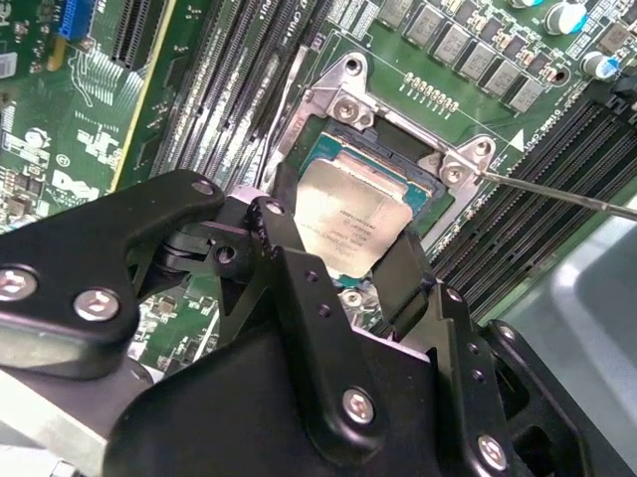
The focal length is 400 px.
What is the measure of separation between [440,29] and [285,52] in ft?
0.165

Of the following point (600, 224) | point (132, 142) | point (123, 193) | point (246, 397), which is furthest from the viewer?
point (600, 224)

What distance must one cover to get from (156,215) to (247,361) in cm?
4.0

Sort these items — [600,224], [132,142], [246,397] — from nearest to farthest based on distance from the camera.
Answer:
[246,397], [132,142], [600,224]

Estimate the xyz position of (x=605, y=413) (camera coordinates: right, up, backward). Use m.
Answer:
(0.095, -0.059, -0.129)

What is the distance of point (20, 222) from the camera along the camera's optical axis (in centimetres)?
17.2

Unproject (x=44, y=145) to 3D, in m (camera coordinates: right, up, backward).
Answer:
(-0.108, 0.036, -0.155)

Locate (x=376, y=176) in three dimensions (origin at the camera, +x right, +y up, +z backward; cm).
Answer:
(2.2, 2.2, -14.4)

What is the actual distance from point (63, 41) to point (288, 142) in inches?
3.18

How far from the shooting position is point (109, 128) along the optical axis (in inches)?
5.93

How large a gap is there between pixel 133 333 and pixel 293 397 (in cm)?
2.9

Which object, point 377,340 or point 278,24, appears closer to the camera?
point 377,340

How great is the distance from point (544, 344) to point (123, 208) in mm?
163

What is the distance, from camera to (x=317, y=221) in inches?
5.93

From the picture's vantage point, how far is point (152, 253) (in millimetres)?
92

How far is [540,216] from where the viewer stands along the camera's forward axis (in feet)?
0.516

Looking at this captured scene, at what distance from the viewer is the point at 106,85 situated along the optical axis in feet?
0.466

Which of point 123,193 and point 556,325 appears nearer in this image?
point 123,193

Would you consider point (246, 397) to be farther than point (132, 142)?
No

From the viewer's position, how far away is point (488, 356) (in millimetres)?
99

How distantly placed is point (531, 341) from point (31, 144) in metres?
0.220

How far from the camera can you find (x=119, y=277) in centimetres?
6.9

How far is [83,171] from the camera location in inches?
6.32
